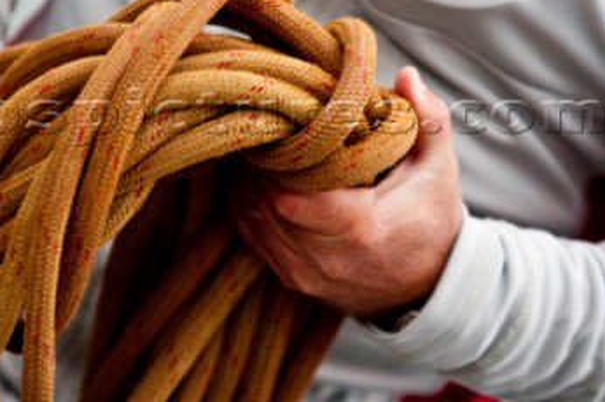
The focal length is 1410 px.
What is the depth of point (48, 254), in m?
0.700
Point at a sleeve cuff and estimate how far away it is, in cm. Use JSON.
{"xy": [450, 303], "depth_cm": 86.2}
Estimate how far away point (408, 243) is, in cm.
84.6
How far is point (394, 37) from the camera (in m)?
0.976
